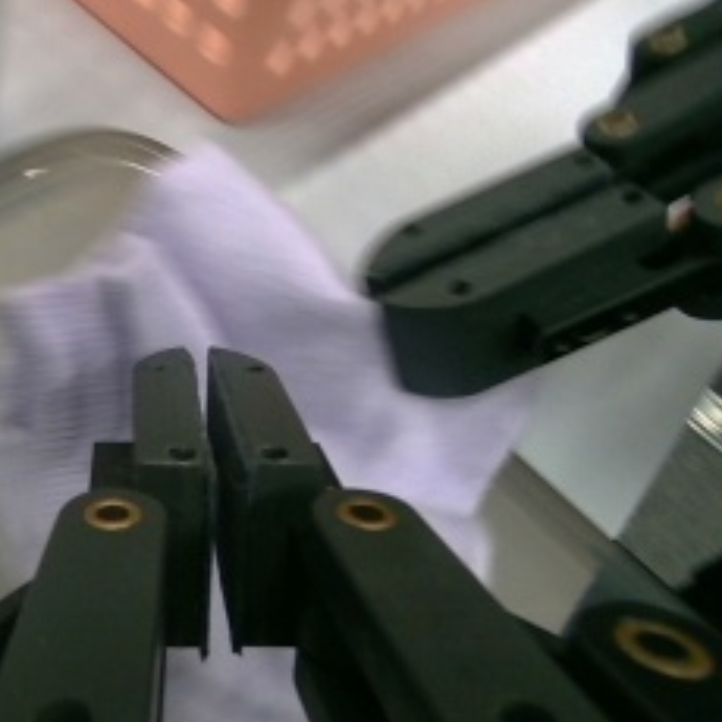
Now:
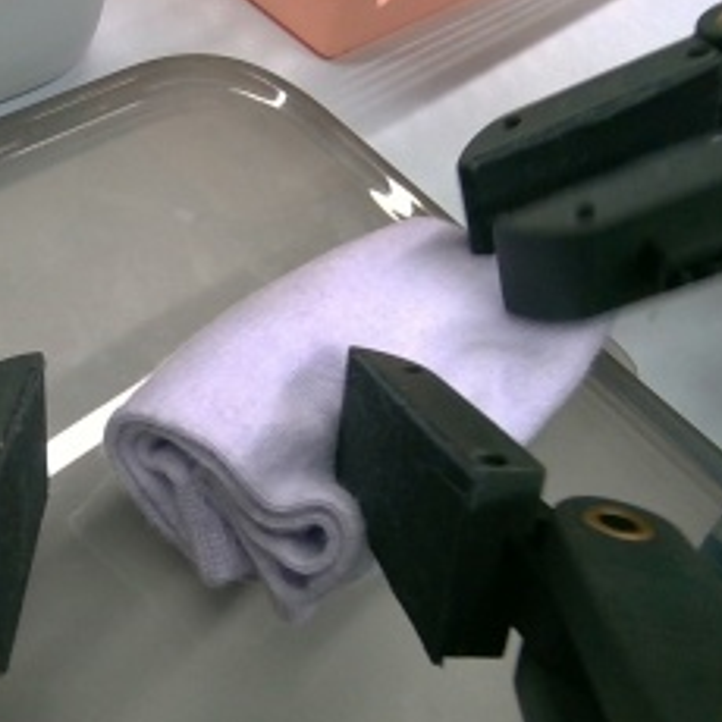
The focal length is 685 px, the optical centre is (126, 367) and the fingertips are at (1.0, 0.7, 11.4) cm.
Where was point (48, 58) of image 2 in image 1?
out of view
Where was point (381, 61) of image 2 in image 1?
[280, 123]
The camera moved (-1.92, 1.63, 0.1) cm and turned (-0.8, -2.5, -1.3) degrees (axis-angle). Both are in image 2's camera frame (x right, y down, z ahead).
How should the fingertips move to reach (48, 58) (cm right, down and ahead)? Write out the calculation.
In image 1: out of view, so can't triangulate
Estimated depth: about 17.3 cm
Right of the camera = (x - centre x) * depth / focal length = (48 - 126) * 17.3 / 685 = -2.0 cm
Down from the camera = (y - centre y) * depth / focal length = (58 - 367) * 17.3 / 685 = -7.8 cm
Offset = (right, down, depth) - fingertips = (-2.0, -7.8, 17.3) - (1.0, 0.7, 11.4) = (-3.0, -8.5, 5.9) cm
Is that point where the fingertips would close? no
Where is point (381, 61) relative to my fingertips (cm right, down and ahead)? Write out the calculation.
In image 1: (280, 123)
Lens distortion: small
Without the rotation = (280, 123) rotated by (0.8, 2.5, 1.3) degrees = (318, 113)
Parallax in x = 318 - 381 = -63 px
Pixels from centre = 318 - 126 = 192 px
Depth = (focal length * move right - pixels from centre * move ahead) / parallax = (685 * (-1.92) - 192 * 0.1) / (-63) = (-1315.2 - 19.2) / (-63) = -1334.4 / (-63) = 21.2 cm
Right of the camera = (x - centre x) * depth / focal length = (381 - 126) * 21.2 / 685 = 7.9 cm
Down from the camera = (y - centre y) * depth / focal length = (61 - 367) * 21.2 / 685 = -9.5 cm
Offset = (right, down, depth) - fingertips = (7.9, -9.5, 21.2) - (1.0, 0.7, 11.4) = (6.9, -10.2, 9.8) cm
Is that point where the fingertips would close? no
